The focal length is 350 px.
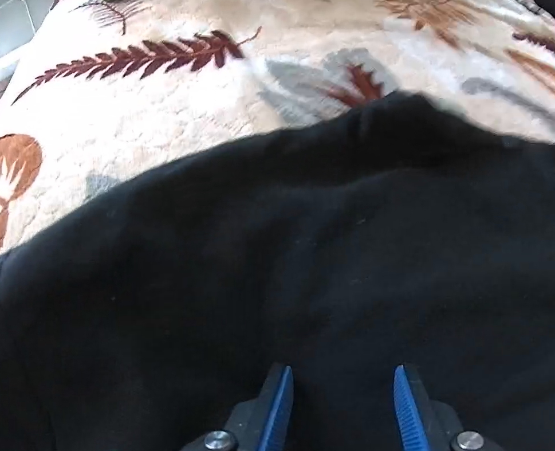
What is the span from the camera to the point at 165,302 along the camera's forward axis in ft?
0.398

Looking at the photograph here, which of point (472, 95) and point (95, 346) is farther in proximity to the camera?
point (472, 95)

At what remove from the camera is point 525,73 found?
0.279 meters

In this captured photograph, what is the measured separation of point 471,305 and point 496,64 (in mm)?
282

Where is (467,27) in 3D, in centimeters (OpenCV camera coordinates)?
(20.3, -24.3, 32.0)

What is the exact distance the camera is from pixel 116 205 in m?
0.128

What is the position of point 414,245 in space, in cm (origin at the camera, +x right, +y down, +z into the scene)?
(5.9, 0.8, 14.5)

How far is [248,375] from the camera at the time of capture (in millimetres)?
117

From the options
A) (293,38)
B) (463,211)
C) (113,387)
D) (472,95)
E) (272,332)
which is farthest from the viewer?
(293,38)

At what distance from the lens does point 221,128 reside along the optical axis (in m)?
0.200

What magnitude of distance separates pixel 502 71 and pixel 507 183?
0.186 meters

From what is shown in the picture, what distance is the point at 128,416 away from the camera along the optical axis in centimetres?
9.9

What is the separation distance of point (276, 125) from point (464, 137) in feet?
0.359

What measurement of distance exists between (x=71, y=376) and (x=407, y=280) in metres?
0.136

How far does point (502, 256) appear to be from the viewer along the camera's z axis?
142mm

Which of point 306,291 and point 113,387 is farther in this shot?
point 306,291

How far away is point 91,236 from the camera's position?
0.396 feet
